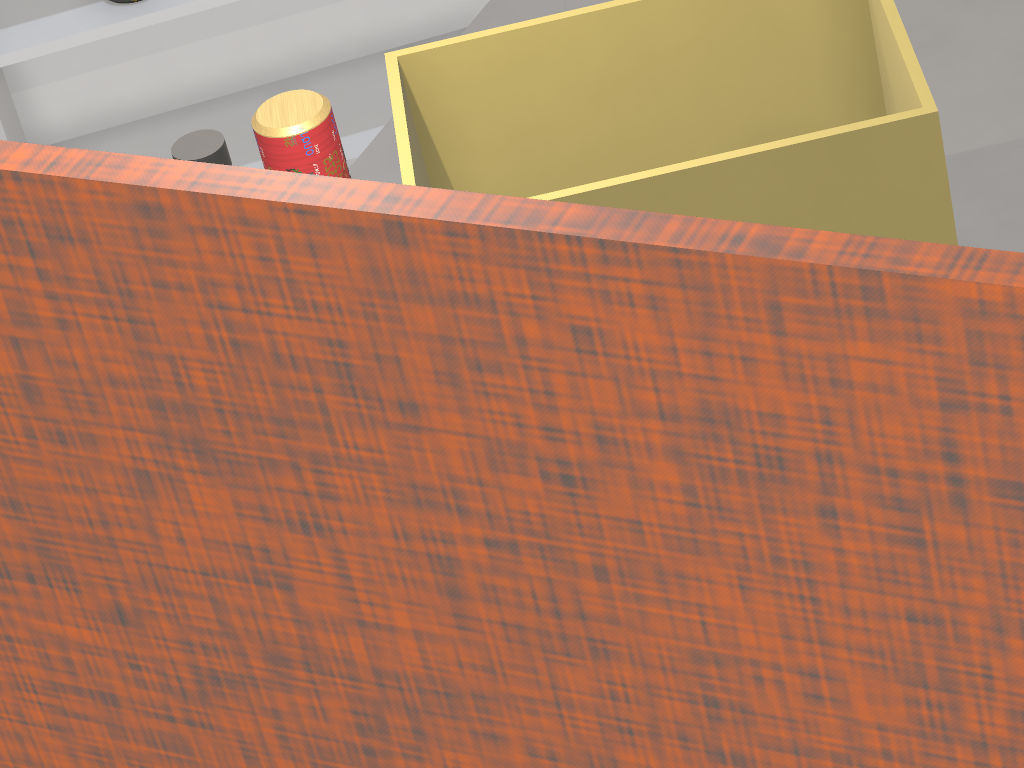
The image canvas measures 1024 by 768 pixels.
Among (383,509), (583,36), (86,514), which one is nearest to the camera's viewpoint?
(383,509)

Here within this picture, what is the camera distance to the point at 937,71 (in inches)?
88.47

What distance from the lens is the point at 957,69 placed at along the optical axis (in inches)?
88.34

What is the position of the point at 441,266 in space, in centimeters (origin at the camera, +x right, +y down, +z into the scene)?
(-2.8, -4.6, 129.3)

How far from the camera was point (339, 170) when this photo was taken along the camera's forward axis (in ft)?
6.993

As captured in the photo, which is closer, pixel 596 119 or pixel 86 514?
pixel 86 514

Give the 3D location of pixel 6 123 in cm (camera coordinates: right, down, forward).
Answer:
(-54.5, -28.1, 352.5)

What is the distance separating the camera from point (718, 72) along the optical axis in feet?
6.564

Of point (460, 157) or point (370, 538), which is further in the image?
point (460, 157)

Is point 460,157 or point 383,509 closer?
point 383,509

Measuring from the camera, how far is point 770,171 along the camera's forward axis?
5.960 feet

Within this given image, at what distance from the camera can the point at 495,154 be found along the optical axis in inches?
79.48

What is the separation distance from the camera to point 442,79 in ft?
6.509

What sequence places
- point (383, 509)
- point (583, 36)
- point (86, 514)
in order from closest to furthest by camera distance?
point (383, 509)
point (86, 514)
point (583, 36)

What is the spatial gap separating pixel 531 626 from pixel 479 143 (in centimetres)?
65.7

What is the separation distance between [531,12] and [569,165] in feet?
1.375

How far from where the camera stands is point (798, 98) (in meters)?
2.017

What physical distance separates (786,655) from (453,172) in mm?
736

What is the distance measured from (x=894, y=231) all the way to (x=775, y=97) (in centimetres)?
19.7

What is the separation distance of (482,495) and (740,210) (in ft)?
1.652

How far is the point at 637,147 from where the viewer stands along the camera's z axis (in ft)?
6.647

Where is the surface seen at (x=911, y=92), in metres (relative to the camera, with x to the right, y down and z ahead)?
(0.226, -0.165, 1.853)

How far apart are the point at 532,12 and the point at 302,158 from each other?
1.216ft
